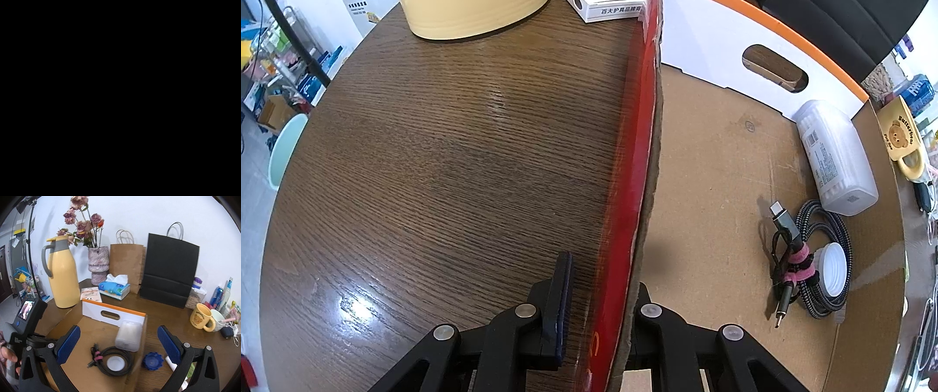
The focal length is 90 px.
Question: Okay, the translucent white plastic case seen at column 127, row 337 versus the surface at column 61, row 299: which one's closer to the camera?
Answer: The translucent white plastic case seen at column 127, row 337

Question: For this image, determine the depth of the yellow jug seen at column 64, row 274. Roughly is fine. Write numbers in words.
Answer: Thirty centimetres

Question: Order the tissue pack seen at column 114, row 288 and the shallow cardboard box seen at column 93, row 328 by distance to the camera: which is closest?
Answer: The shallow cardboard box

Question: How far does the blue cap seen at column 152, row 361 lie from the point of view of this shot? Roughly is fine. Write numbers in words.
Answer: Nineteen centimetres

